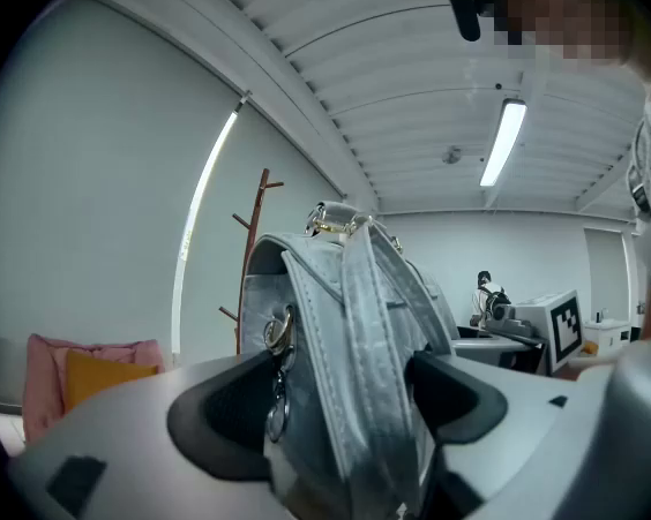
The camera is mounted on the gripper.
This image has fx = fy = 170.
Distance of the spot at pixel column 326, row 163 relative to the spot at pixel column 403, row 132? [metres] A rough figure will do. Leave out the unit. 0.9
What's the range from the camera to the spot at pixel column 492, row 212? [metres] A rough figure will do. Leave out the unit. 2.1
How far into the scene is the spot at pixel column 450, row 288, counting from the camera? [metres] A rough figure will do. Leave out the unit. 2.3
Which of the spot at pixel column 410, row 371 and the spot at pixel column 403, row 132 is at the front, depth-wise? spot at pixel column 410, row 371
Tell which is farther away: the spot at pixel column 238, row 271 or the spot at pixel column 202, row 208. spot at pixel column 238, row 271
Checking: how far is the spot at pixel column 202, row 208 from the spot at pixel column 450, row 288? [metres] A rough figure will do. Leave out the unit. 3.1
